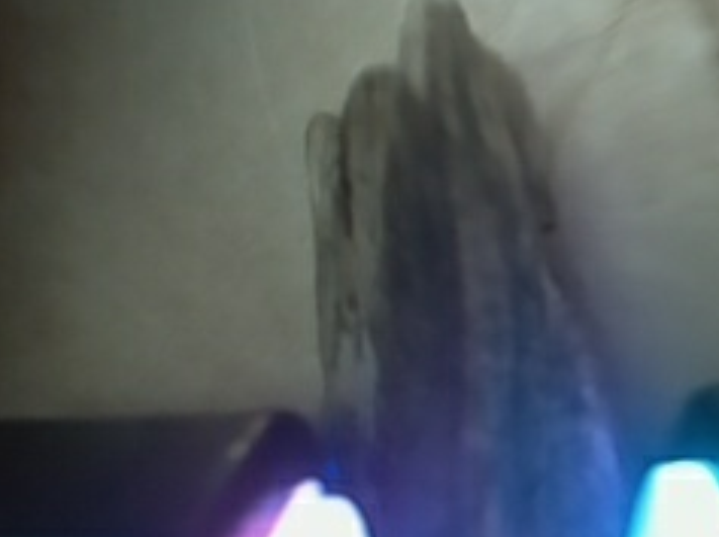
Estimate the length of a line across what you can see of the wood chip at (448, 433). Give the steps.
True span ≈ 2.2 cm
Endpoints: (328, 455), (608, 405)
Span in the image = √((608 - 328)² + (455 - 405)²) = 284 px
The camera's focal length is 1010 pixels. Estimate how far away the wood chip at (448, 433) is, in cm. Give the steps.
Depth = focal length · true span / span in the image = 1010 · 2.2 / 284 = 7.8 cm
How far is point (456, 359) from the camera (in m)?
0.075
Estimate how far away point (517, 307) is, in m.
0.075
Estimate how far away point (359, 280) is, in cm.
7.8
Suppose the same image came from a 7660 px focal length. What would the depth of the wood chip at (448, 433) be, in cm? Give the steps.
Depth = focal length · true span / span in the image = 7660 · 2.2 / 284 = 59.3 cm
